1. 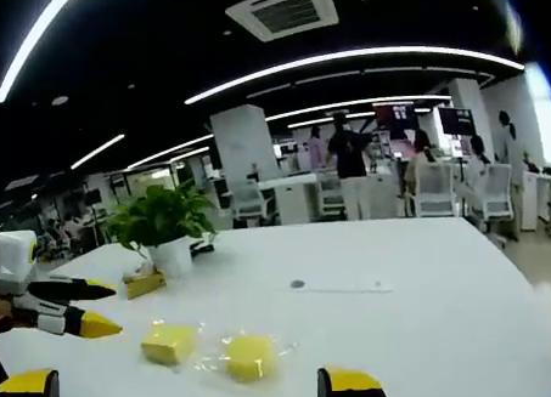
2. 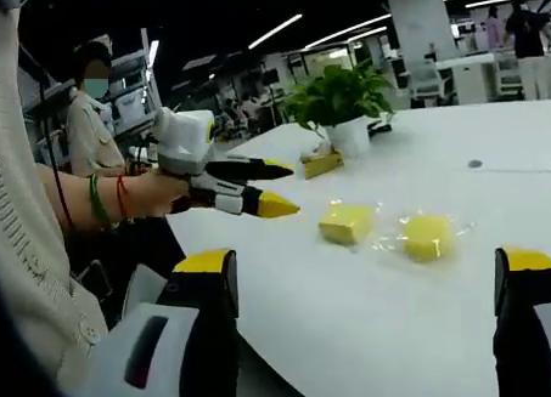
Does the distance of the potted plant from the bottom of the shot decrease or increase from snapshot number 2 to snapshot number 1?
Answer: decrease
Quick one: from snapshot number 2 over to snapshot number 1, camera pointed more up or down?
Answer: up
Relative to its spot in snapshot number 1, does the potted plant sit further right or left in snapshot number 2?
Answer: right
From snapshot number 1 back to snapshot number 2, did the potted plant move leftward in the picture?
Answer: no
